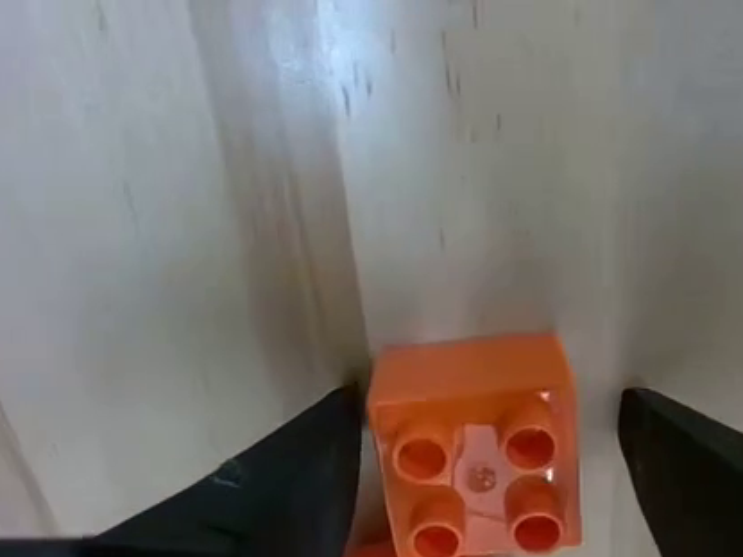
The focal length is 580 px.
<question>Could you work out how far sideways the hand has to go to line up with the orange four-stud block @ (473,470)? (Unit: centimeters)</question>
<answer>0.7 cm left</answer>
